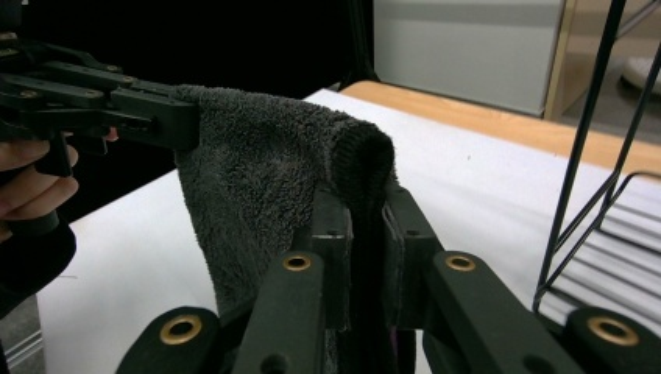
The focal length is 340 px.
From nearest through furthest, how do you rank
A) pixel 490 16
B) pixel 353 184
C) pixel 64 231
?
pixel 353 184 → pixel 64 231 → pixel 490 16

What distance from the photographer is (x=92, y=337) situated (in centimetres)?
30.4

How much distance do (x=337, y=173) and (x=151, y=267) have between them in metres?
0.340

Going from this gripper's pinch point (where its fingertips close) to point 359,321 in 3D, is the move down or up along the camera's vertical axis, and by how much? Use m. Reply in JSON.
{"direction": "down", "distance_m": 0.029}

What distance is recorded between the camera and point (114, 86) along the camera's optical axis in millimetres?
183

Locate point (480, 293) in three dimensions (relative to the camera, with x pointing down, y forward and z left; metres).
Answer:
(0.019, 0.060, -0.027)

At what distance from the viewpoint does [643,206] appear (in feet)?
0.968

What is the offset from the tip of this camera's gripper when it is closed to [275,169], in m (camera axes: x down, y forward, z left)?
(-0.013, 0.015, 0.029)

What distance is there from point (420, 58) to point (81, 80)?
1.645 m

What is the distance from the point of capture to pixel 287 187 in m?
0.120

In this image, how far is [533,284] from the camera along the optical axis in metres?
0.260

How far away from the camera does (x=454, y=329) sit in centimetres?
5.9

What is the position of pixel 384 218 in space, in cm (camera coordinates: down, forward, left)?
(0.9, 9.1, -1.5)

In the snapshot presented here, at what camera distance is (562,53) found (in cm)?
119.4

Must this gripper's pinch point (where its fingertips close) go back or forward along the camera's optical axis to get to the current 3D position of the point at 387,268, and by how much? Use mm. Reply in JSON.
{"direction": "back", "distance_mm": 27}

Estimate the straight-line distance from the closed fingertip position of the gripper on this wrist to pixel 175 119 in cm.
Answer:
10.4

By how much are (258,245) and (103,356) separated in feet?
0.803

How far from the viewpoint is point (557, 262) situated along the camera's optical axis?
271 mm

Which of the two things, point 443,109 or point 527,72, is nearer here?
point 443,109

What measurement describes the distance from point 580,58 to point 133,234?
4.964ft

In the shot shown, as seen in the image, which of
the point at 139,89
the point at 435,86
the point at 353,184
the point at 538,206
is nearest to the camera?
the point at 353,184

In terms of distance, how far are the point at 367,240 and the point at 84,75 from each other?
0.606 feet

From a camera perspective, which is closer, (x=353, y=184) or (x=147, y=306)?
(x=353, y=184)

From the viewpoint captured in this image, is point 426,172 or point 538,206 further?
point 426,172

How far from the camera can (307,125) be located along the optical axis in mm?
106

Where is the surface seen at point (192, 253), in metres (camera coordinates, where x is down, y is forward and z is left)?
(0.072, 0.364, 0.148)

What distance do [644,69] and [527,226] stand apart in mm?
1598
